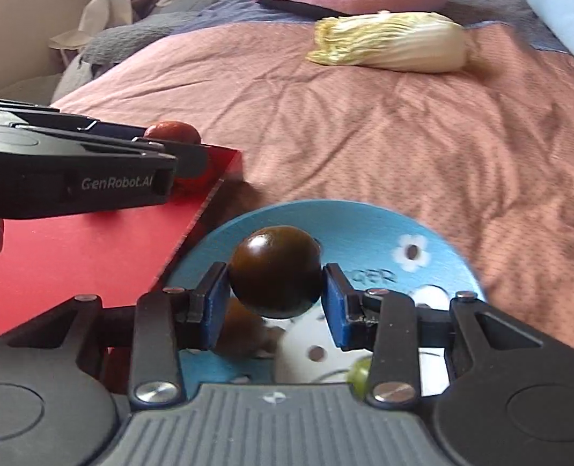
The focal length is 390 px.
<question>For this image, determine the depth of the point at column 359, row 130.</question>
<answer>About 390 mm</answer>
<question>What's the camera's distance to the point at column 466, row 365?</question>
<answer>About 70 mm</answer>
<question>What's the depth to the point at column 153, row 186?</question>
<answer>About 146 mm</answer>
